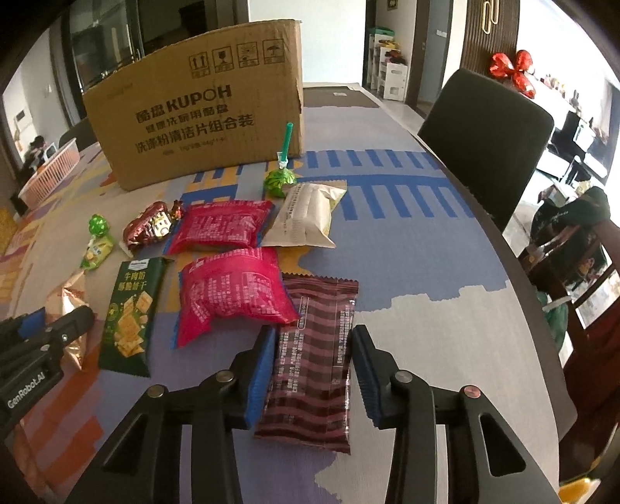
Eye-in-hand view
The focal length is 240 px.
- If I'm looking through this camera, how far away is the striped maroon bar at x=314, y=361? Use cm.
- 10.7 cm
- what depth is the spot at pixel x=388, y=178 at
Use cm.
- 21.2 cm
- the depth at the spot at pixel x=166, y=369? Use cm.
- 11.3 cm
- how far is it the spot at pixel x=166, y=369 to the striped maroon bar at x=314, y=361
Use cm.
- 8.9 cm
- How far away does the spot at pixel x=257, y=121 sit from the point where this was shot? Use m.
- 0.188 m
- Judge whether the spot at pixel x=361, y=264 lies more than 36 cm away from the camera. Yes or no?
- no
